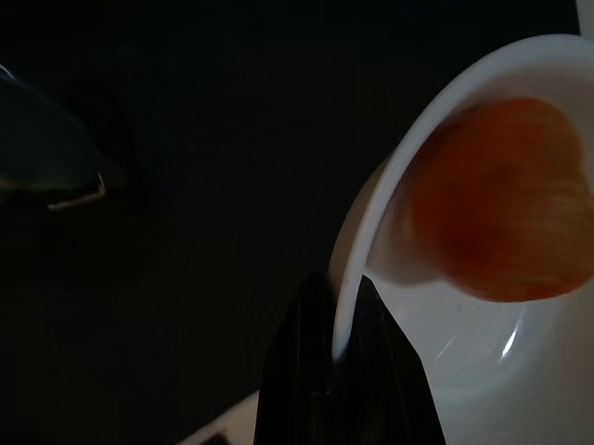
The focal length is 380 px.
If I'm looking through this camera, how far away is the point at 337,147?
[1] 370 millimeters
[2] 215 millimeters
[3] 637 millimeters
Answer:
1
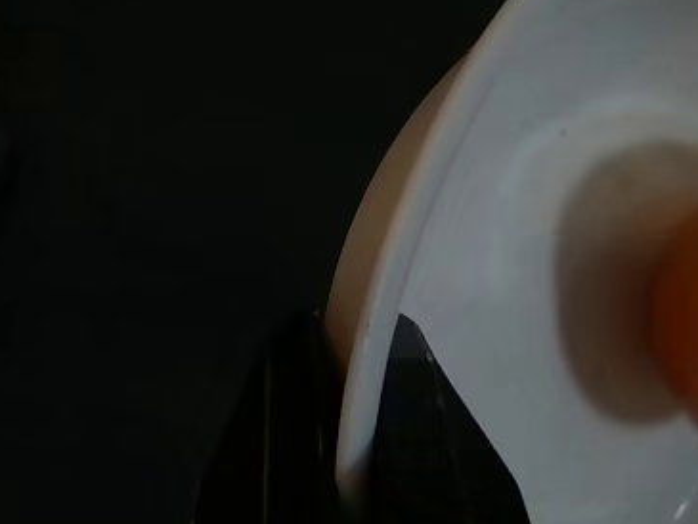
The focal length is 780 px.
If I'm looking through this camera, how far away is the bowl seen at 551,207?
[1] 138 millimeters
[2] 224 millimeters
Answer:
1
